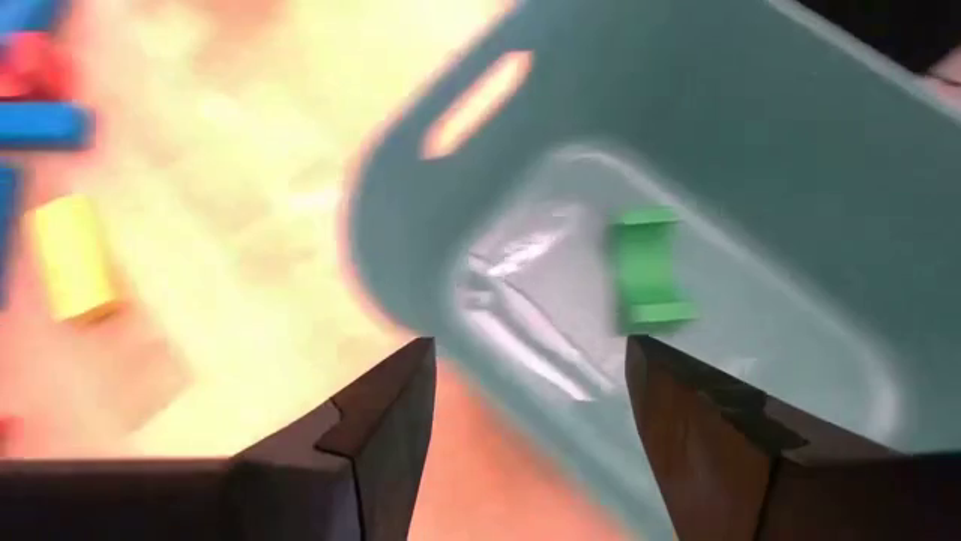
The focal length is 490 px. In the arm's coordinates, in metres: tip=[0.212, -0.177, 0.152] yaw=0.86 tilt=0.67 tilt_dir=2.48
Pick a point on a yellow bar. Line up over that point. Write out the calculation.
Yellow bar: pixel (65, 227)
Where the gripper would land: (515, 396)
Offset right in the picture ≈ -0.253 m
Offset up in the picture ≈ 0.092 m
Picture right, in the arm's axes = (cos(yaw), sin(yaw)) = (cos(0.86), sin(0.86)) = (0.652, 0.758)
Picture up, in the arm's axes = (-sin(yaw), cos(yaw)) = (-0.758, 0.652)
Move = offset right × picture right + offset up × picture up = -0.253 × (0.652, 0.758) + 0.092 × (-0.758, 0.652) = (-0.235, -0.132) m
Target = tip + move = (0.212, -0.177) + (-0.235, -0.132) = (-0.023, -0.309) m
Distance to move = √((-0.235)² + (-0.132)²) = 0.270 m
Already lined up (within 0.02 m)? 0.270 ≥ 0.02, so no
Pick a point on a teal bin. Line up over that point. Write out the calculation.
Teal bin: pixel (712, 110)
Where the gripper would land: (515, 396)
Offset right in the picture ≈ 0.103 m
Offset up in the picture ≈ 0.140 m
Picture right, in the arm's axes = (cos(yaw), sin(yaw)) = (cos(0.86), sin(0.86)) = (0.652, 0.758)
Picture up, in the arm's axes = (-sin(yaw), cos(yaw)) = (-0.758, 0.652)
Move = offset right × picture right + offset up × picture up = 0.103 × (0.652, 0.758) + 0.140 × (-0.758, 0.652) = (-0.039, 0.169) m
Target = tip + move = (0.212, -0.177) + (-0.039, 0.169) = (0.173, -0.008) m
Distance to move = √((-0.039)² + 0.169²) = 0.173 m
Already lined up (within 0.02 m)? 0.173 ≥ 0.02, so no
